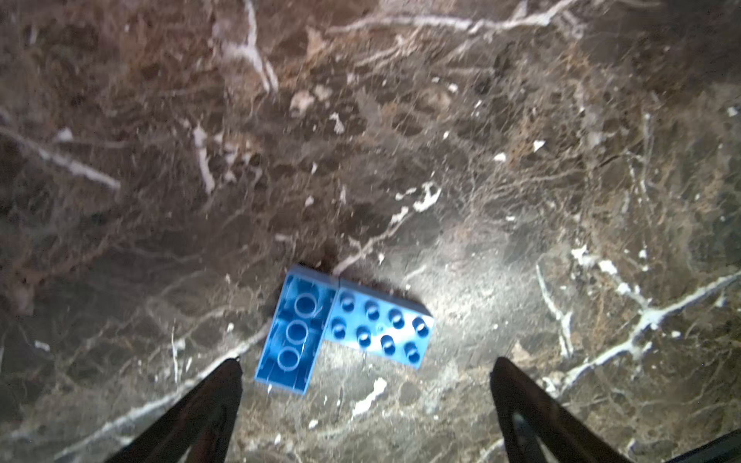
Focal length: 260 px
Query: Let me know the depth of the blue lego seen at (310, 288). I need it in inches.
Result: 6 inches
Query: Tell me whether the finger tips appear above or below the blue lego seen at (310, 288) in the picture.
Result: below
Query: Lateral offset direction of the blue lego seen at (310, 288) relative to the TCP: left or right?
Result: left
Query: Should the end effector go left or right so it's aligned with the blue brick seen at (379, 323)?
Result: right
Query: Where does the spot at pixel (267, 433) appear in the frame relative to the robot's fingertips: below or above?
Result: below
